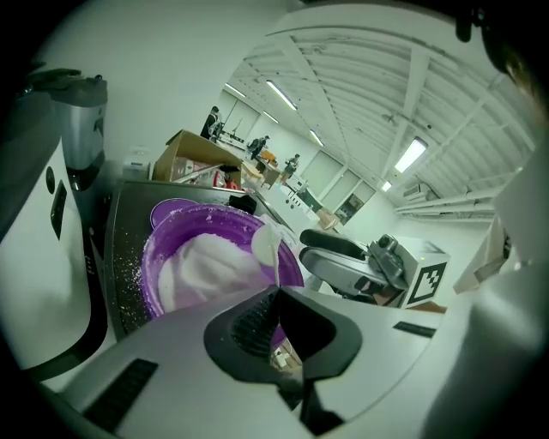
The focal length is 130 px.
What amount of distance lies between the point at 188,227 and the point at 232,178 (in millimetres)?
976

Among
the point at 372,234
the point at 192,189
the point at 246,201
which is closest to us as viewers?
the point at 192,189

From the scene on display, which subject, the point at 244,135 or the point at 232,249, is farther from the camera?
the point at 244,135

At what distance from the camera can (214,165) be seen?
84.4 cm

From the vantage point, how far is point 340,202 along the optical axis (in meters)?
5.175

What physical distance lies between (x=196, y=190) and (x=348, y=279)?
0.504 metres

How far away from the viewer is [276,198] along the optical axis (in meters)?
3.395

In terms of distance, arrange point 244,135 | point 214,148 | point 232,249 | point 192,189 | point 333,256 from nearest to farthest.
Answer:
point 333,256, point 232,249, point 192,189, point 214,148, point 244,135

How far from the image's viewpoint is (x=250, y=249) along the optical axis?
21.6 cm

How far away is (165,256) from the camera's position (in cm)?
12.3

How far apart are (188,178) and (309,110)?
4041 mm

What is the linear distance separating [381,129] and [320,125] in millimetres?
2357

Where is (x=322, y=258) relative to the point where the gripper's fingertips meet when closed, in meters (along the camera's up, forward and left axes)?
(0.015, 0.017, -0.039)

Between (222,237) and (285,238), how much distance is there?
216 mm

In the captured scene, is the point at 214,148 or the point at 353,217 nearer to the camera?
the point at 214,148

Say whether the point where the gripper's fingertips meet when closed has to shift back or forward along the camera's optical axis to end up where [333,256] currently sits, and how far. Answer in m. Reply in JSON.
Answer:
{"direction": "forward", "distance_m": 0.021}

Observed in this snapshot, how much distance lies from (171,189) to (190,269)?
1.139ft

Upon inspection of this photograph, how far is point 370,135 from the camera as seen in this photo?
2122mm

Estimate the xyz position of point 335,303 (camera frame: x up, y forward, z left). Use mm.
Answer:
(-53, 71, -38)

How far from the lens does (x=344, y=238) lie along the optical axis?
18.3 cm

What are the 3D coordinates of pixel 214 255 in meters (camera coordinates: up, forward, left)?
(-0.050, 0.173, 0.090)

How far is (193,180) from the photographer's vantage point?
2.037ft

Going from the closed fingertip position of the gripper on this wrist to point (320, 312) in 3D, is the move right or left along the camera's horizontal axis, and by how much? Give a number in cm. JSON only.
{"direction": "right", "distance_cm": 1.8}

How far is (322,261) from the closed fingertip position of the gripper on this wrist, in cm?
4.4

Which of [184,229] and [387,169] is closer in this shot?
[184,229]

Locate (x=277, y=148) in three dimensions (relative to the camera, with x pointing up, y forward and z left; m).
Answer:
(3.182, 5.229, -0.046)

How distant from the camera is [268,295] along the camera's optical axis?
0.093m
